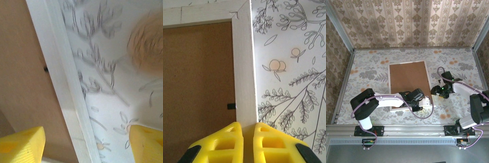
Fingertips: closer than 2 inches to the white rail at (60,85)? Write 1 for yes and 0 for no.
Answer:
1
